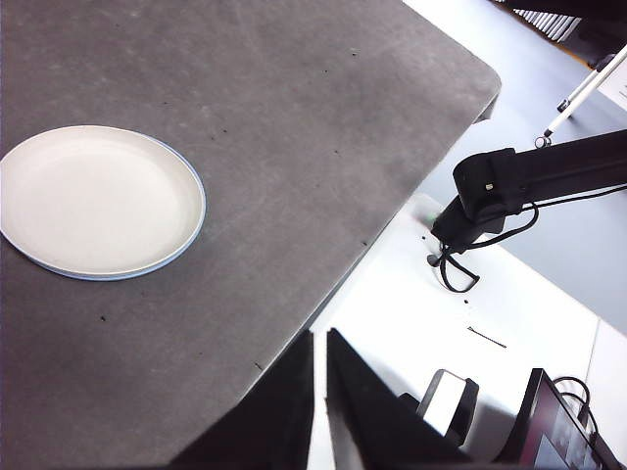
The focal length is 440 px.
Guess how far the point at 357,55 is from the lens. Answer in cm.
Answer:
82.8 cm
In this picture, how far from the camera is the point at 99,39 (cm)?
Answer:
63.4 cm
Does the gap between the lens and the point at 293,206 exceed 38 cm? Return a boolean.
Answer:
true
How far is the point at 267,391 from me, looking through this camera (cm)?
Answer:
8.8 cm
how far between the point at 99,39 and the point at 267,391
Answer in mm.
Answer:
697 mm
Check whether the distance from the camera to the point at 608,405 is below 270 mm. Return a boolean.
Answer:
false
